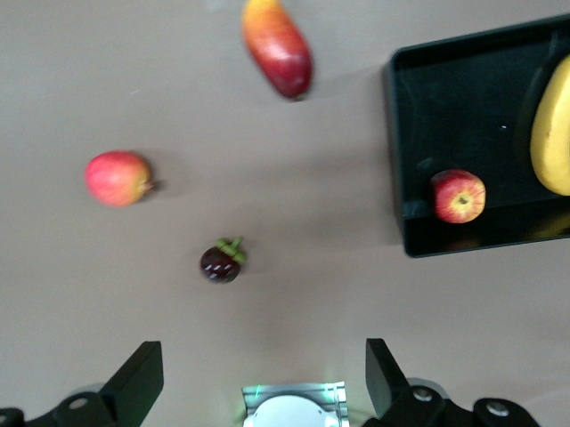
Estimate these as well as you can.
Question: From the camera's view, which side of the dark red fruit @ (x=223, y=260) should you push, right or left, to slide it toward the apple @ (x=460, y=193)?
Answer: left

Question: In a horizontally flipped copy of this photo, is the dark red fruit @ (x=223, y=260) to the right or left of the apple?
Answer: right

